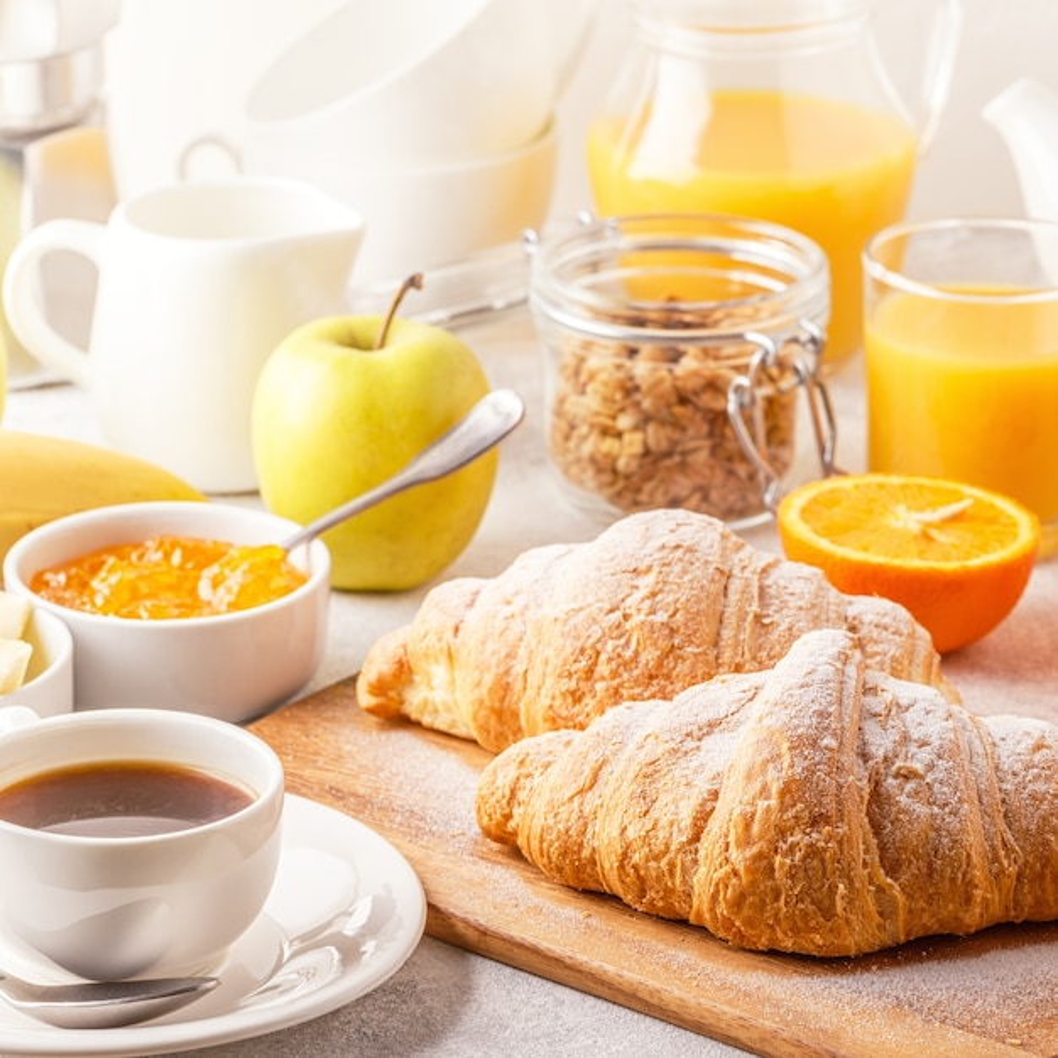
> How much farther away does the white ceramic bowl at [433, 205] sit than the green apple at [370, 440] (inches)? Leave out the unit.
6.8
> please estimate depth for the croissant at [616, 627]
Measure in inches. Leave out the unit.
29.3
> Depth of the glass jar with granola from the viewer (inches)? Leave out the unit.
35.1
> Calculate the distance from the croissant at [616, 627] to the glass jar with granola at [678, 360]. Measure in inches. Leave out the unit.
6.6
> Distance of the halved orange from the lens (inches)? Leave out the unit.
32.5
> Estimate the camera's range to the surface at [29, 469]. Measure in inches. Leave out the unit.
32.7
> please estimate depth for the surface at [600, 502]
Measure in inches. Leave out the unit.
35.8
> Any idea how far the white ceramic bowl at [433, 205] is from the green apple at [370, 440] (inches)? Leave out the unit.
7.6
